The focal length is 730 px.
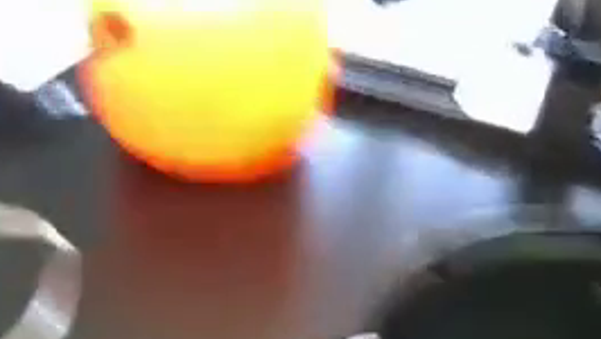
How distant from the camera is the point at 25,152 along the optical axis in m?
0.497

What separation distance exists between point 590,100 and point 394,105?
0.507 feet

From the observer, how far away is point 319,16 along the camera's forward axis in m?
0.470

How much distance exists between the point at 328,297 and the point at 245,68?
14.2 cm

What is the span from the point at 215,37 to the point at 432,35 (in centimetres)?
32.2

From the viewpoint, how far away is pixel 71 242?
16.75 inches

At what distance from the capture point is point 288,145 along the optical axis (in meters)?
0.502

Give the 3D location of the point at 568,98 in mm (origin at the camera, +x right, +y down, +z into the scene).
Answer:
(199, -54, 525)

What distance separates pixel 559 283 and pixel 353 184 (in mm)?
244

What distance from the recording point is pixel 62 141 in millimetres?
511

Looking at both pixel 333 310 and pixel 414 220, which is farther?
pixel 414 220

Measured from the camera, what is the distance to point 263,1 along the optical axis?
0.426m

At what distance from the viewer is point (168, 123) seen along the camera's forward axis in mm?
461

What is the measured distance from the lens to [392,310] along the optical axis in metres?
0.229

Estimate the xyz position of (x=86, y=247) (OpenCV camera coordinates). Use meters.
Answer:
(-0.113, 0.044, 0.423)

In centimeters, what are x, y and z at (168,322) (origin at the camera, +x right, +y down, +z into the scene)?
(-6.4, 7.7, 37.9)

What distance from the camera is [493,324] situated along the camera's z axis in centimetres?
26.5

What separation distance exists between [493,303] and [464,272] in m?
0.024

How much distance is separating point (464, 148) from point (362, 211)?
0.398 ft
